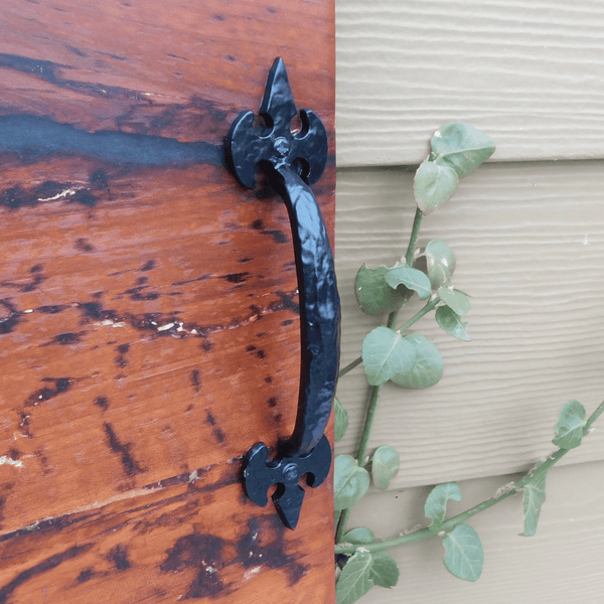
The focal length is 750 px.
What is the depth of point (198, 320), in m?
0.307
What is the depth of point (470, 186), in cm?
44.4
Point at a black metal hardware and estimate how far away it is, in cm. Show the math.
Location: (314, 288)
Endpoints: (278, 58), (294, 525)
Size in the image = √((294 - 278)² + (525 - 58)²) = 467 px
Actual size ≈ 19.4 cm
Depth = focal length × actual size / size in the image = 750 × 19.4 / 467 = 31.2 cm
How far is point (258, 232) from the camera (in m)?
0.315
